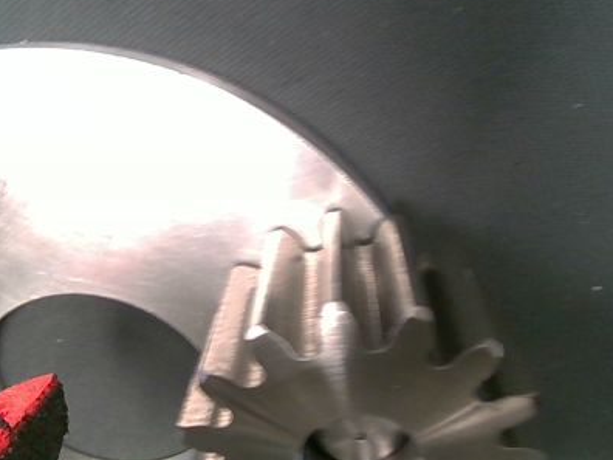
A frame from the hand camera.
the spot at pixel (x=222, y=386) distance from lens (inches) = 3.1
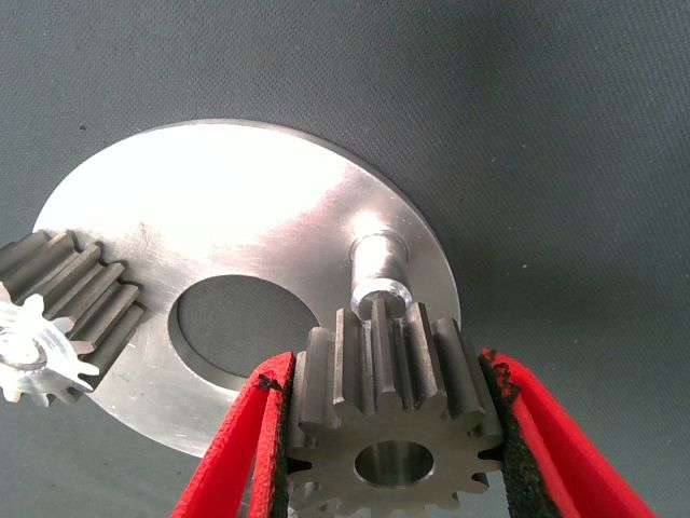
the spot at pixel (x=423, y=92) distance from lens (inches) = 4.1
